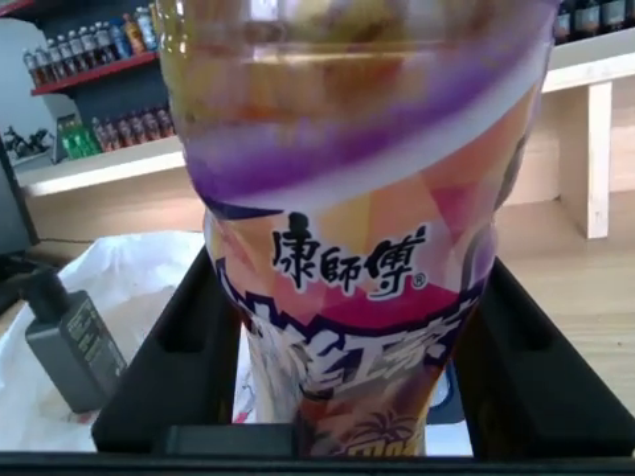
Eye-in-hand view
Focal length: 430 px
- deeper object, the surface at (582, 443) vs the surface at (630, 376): The surface at (630, 376).
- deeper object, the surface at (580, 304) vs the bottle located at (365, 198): The surface at (580, 304).
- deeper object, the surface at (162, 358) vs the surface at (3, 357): The surface at (3, 357).
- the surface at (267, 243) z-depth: 7.1 centimetres.
